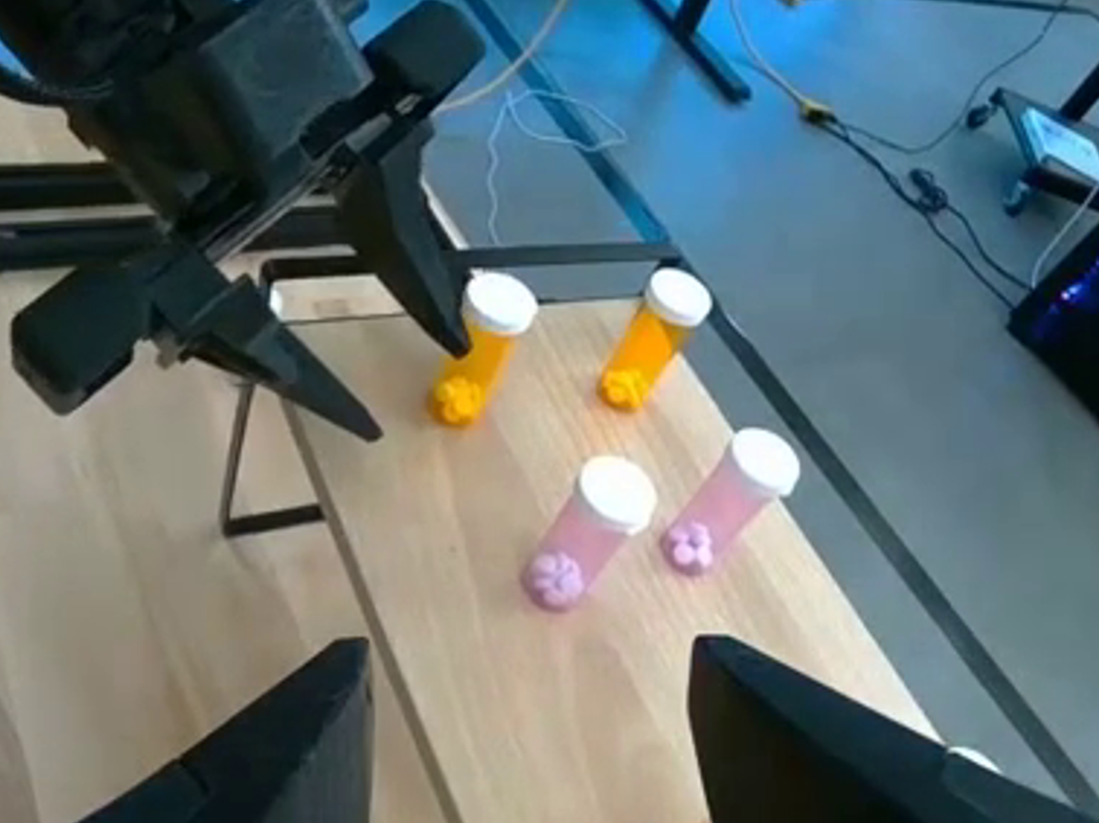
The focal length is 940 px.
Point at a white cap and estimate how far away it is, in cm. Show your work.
Position in the image: (617, 492)
Edges: (587, 462), (646, 522)
Size in pixels = sqrt((646 - 587)^2 + (522 - 462)^2) = 84 px
Actual size ≈ 2.7 cm
Depth = focal length * actual size / size in pixels = 940 * 2.7 / 84 = 30.2 cm
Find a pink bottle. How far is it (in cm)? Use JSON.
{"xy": [760, 469], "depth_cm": 32.8}
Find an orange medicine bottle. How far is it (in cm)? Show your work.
Position in the image: (675, 303)
Edges: (622, 407), (690, 275)
Size in pixels = sqrt((690 - 622)^2 + (407 - 275)^2) = 148 px
Actual size ≈ 6.3 cm
Depth = focal length * actual size / size in pixels = 940 * 6.3 / 148 = 40.0 cm
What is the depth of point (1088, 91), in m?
3.186
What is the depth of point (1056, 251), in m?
2.827
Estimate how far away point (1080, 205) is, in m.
2.928
